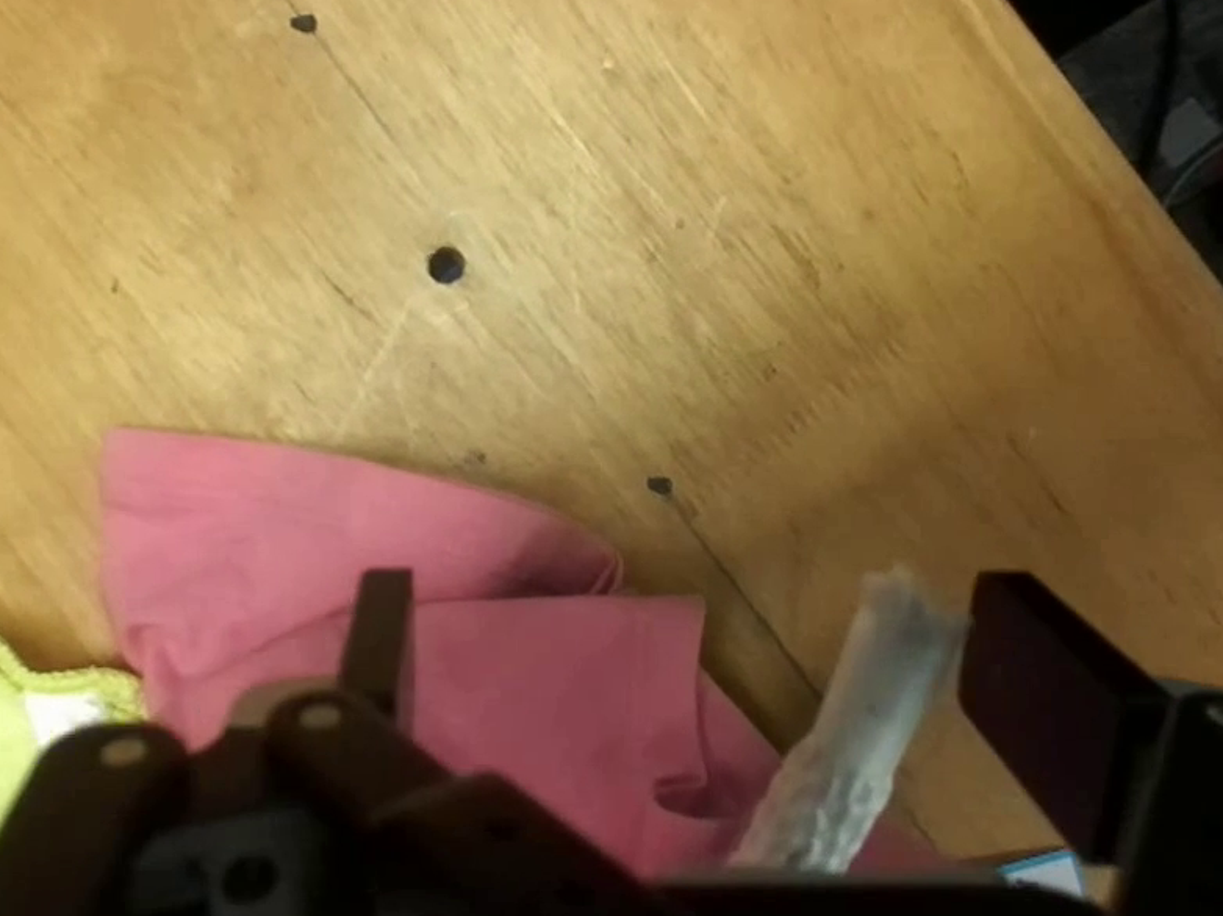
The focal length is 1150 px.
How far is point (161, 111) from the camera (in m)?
0.291
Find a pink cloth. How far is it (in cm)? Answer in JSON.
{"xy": [570, 704], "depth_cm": 26.5}
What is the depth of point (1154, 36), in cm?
111.9
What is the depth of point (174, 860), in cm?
10.7
